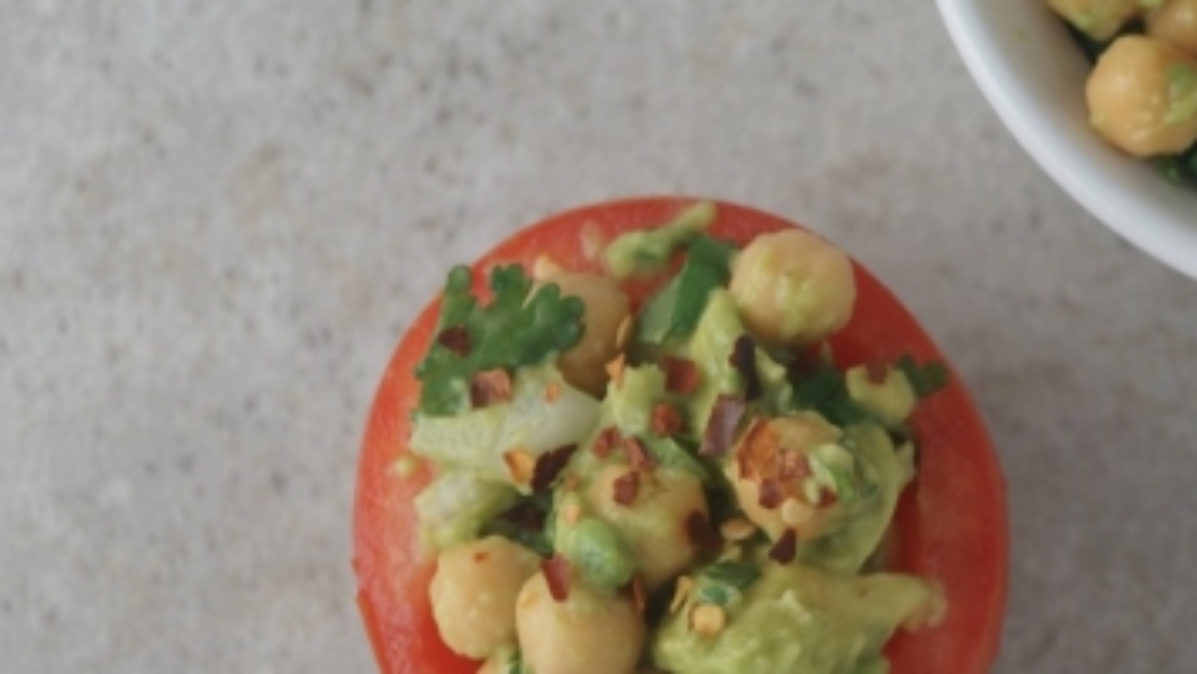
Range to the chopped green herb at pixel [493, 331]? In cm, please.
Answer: 29.0
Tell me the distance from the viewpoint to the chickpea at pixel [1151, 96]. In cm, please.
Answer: 27.3
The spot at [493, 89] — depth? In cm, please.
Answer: 33.3
